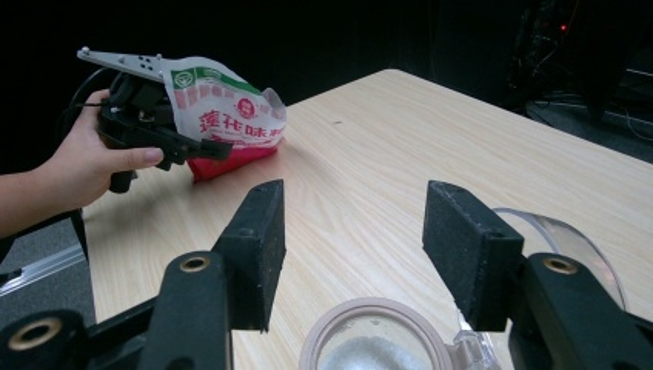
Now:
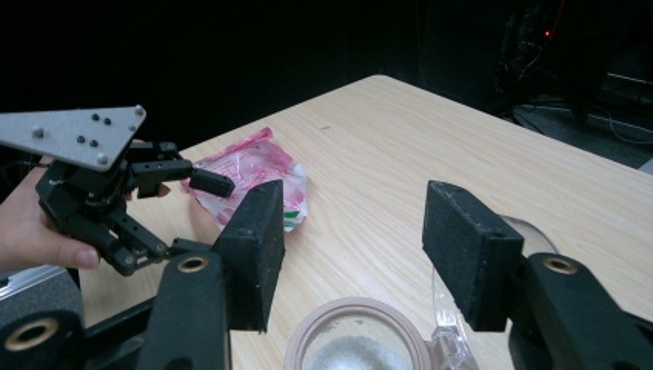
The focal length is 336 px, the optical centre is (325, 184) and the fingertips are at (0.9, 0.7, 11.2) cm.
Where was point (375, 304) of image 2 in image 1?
[390, 304]
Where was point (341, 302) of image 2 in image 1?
[357, 303]
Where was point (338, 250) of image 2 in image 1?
[350, 247]
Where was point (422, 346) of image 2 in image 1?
[443, 349]
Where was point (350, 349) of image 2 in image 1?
[365, 350]
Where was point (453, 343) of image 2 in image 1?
[477, 348]
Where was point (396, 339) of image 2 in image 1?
[414, 341]
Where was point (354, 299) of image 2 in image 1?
[370, 300]
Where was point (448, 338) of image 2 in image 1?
[472, 343]
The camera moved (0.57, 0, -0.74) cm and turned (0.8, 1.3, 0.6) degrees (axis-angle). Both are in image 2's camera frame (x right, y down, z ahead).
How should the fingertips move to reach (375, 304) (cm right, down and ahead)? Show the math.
In image 1: (390, 304)
Lens distortion: small
Without the rotation = (390, 304) rotated by (-0.8, -1.3, -0.6) degrees = (384, 308)
Disparity in x = 384 − 375 = 9 px, too small to triangulate
Depth ≈ 20.3 cm
Right of the camera = (x − centre x) × depth / focal length = (375 − 325) × 20.3 / 336 = 3.0 cm
Down from the camera = (y − centre y) × depth / focal length = (304 − 184) × 20.3 / 336 = 7.2 cm
From the fingertips = (right, down, depth) − fingertips = (3.0, 7.2, 20.3) − (0.9, 0.7, 11.2) = (2.1, 6.5, 9.1) cm
Is that point where the fingertips would close? no
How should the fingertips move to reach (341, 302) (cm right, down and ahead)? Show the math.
In image 1: (357, 303)
Lens distortion: small
Without the rotation = (357, 303) rotated by (-0.8, -1.3, -0.6) degrees = (351, 308)
Disparity in x = 351 − 341 = 10 px
Pixels from centre = 351 − 325 = 26 px
Depth = (focal length × move right − pixels from centre × move ahead) / disparity = (336 × 0.57 − 26 × (-0.74)) / 10 = (191.52 − (-19.24)) / 10 = 210.76 / 10 = 21.1 cm
Right of the camera = (x − centre x) × depth / focal length = (341 − 325) × 21.1 / 336 = 1.0 cm
Down from the camera = (y − centre y) × depth / focal length = (302 − 184) × 21.1 / 336 = 7.4 cm
From the fingertips = (right, down, depth) − fingertips = (1.0, 7.4, 21.1) − (0.9, 0.7, 11.2) = (0.1, 6.7, 9.9) cm
Is that point where the fingertips would close? no
